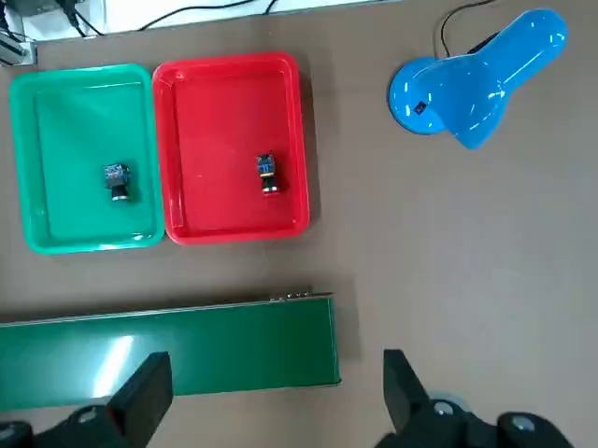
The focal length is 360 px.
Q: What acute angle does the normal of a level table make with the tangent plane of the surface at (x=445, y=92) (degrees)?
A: Approx. 72 deg
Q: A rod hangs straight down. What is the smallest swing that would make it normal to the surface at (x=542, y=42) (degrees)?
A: Approx. 18 deg
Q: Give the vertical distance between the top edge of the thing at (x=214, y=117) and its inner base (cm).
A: Approx. 3.0cm
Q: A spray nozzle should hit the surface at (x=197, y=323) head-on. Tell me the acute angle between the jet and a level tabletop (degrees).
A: Approx. 90 deg
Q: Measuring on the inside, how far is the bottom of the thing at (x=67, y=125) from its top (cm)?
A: Approx. 2.9cm
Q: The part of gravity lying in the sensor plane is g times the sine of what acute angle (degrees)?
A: Approx. 2 deg
